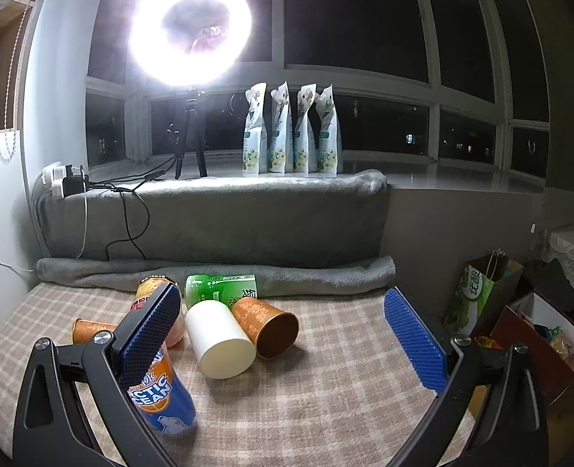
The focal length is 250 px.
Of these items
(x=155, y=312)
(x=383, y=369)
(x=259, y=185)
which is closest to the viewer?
(x=155, y=312)

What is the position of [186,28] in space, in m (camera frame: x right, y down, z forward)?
(-0.227, -0.462, 0.384)

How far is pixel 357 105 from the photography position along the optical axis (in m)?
1.09

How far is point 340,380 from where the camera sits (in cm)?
27.2

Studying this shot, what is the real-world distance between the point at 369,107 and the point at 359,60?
0.26m

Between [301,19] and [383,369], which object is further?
[301,19]

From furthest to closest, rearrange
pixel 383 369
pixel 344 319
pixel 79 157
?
1. pixel 79 157
2. pixel 344 319
3. pixel 383 369

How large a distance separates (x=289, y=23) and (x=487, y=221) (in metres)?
1.18

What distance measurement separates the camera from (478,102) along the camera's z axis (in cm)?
104.4

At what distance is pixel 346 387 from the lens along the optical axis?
25.9 centimetres

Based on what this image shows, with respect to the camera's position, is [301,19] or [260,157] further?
[301,19]

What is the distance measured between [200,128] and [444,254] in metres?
0.62

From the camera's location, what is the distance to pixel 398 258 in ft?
1.62

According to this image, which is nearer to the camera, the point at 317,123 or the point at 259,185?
the point at 259,185

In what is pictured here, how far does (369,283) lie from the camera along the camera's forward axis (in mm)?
423

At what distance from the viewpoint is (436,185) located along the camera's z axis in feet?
1.59

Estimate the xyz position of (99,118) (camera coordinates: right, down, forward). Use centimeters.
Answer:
(-78.0, -46.3, 72.7)

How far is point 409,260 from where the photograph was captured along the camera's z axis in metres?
0.50

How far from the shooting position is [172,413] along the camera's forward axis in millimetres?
167

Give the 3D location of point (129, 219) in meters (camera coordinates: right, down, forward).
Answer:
(-0.307, -0.023, 0.412)

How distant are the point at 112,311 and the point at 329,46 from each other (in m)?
1.32

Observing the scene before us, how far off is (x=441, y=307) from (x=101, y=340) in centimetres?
73.2

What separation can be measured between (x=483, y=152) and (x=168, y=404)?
1.89 metres
